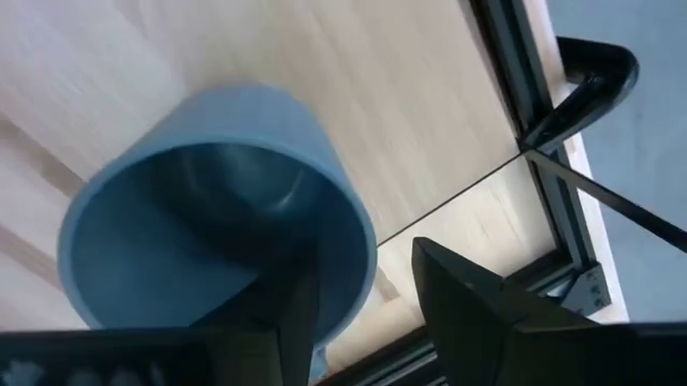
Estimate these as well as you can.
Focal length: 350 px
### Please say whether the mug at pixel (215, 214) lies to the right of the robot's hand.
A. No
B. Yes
A

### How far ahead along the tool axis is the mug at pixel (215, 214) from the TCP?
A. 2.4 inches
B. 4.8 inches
A

